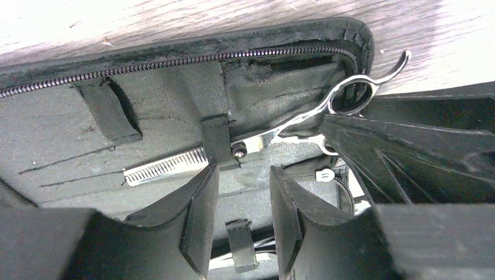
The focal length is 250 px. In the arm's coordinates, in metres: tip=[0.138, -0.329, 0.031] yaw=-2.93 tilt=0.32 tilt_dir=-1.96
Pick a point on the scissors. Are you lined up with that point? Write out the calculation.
Scissors: at (250, 145)
Where the gripper would land: (239, 162)
Error right in the image ≈ 0.006 m
Error up in the image ≈ 0.014 m
Image right, in the arm's axes = (cos(yaw), sin(yaw)) = (cos(-2.93), sin(-2.93)) = (-0.978, -0.210)
Image up, in the arm's axes = (-sin(yaw), cos(yaw)) = (0.210, -0.978)
Move = error right · image right + error up · image up = 0.006 · (-0.978, -0.210) + 0.014 · (0.210, -0.978) = (-0.003, -0.015) m
Target = tip + move = (0.138, -0.329) + (-0.003, -0.015) = (0.135, -0.344) m
Length of the move = √((-0.003)² + (-0.015)²) = 0.015 m
Lined up (within 0.02 m)? 0.015 < 0.02, so yes
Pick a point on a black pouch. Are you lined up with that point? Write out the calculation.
Black pouch: at (105, 111)
Where the gripper would land: (239, 162)
Error right in the image ≈ -0.066 m
Error up in the image ≈ 0.042 m
Image right, in the arm's axes = (cos(yaw), sin(yaw)) = (cos(-2.93), sin(-2.93)) = (-0.978, -0.210)
Image up, in the arm's axes = (-sin(yaw), cos(yaw)) = (0.210, -0.978)
Move = error right · image right + error up · image up = -0.066 · (-0.978, -0.210) + 0.042 · (0.210, -0.978) = (0.073, -0.027) m
Target = tip + move = (0.138, -0.329) + (0.073, -0.027) = (0.211, -0.356) m
Length of the move = √(0.073² + (-0.027)²) = 0.078 m
Lined up (within 0.02 m)? 0.078 ≥ 0.02, so no
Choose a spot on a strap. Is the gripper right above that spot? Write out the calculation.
Strap: at (237, 227)
Where the gripper would land: (239, 162)
Error right in the image ≈ -0.002 m
Error up in the image ≈ -0.066 m
Image right, in the arm's axes = (cos(yaw), sin(yaw)) = (cos(-2.93), sin(-2.93)) = (-0.978, -0.210)
Image up, in the arm's axes = (-sin(yaw), cos(yaw)) = (0.210, -0.978)
Move = error right · image right + error up · image up = -0.002 · (-0.978, -0.210) + (-0.066) · (0.210, -0.978) = (-0.012, 0.065) m
Target = tip + move = (0.138, -0.329) + (-0.012, 0.065) = (0.126, -0.264) m
Length of the move = √((-0.012)² + 0.065²) = 0.066 m
Lined up (within 0.02 m)? 0.066 ≥ 0.02, so no
